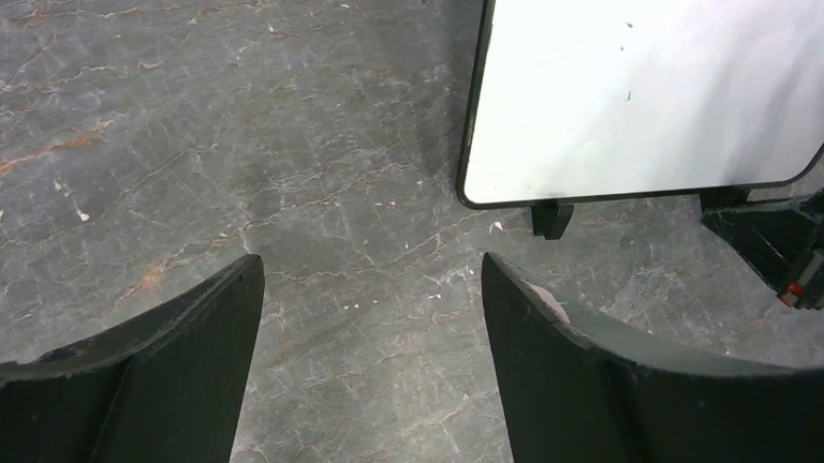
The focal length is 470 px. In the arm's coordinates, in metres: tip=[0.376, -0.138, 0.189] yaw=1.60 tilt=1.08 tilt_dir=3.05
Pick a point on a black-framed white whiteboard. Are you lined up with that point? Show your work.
Black-framed white whiteboard: pixel (648, 90)
Where the gripper would land, going straight down: (315, 280)
Gap right in the picture ≈ 0.206 m
Gap up in the picture ≈ 0.119 m
Picture right, in the arm's axes = (cos(yaw), sin(yaw)) = (cos(1.60), sin(1.60)) = (-0.029, 1.000)
Picture up, in the arm's axes = (-sin(yaw), cos(yaw)) = (-1.000, -0.029)
Move = gap right × picture right + gap up × picture up = 0.206 × (-0.029, 1.000) + 0.119 × (-1.000, -0.029) = (-0.125, 0.203) m
Goal = tip + move = (0.376, -0.138) + (-0.125, 0.203) = (0.251, 0.065) m
Length of the move = √((-0.125)² + 0.203²) = 0.238 m
Lined up (within 0.02 m)? 0.238 ≥ 0.02, so no
